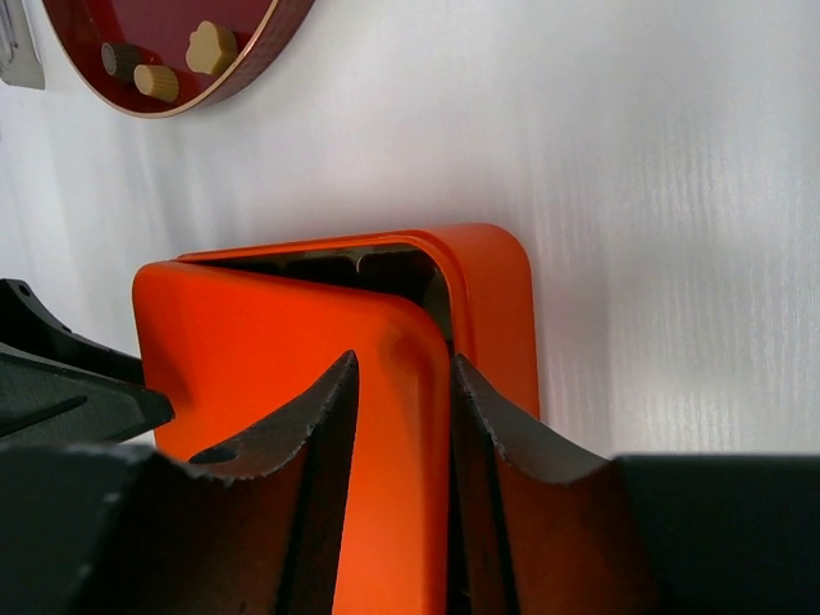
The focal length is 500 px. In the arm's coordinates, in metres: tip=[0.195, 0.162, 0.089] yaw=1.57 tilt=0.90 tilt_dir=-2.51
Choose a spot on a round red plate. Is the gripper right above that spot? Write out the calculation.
Round red plate: at (158, 26)
Going straight down, the gripper lands at: (410, 364)
Offset right in the picture ≈ -0.244 m
Offset up in the picture ≈ 0.160 m
Picture right, in the arm's axes = (cos(yaw), sin(yaw)) = (cos(1.57), sin(1.57)) = (0.001, 1.000)
Picture up, in the arm's axes = (-sin(yaw), cos(yaw)) = (-1.000, 0.001)
Move = offset right * picture right + offset up * picture up = -0.244 * (0.001, 1.000) + 0.160 * (-1.000, 0.001) = (-0.160, -0.244) m
New position = tip + move = (0.195, 0.162) + (-0.160, -0.244) = (0.035, -0.082) m
Length of the move = sqrt((-0.160)^2 + (-0.244)^2) = 0.292 m
Lined up (within 0.02 m)? 0.292 >= 0.02, so no
